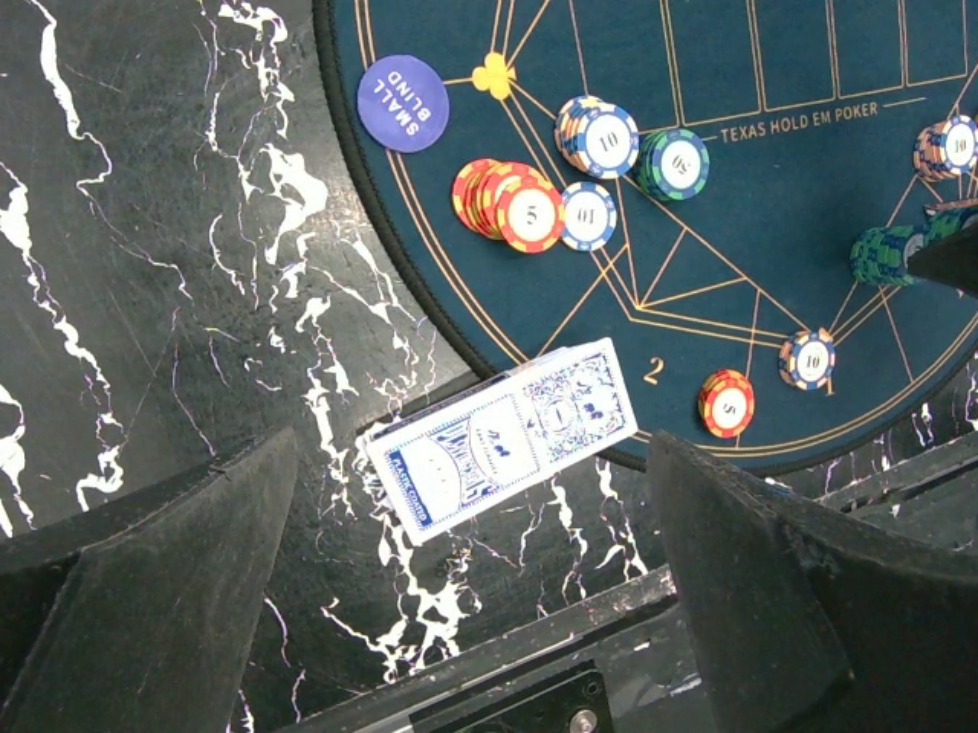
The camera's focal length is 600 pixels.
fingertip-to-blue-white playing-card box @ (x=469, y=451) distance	185 millimeters
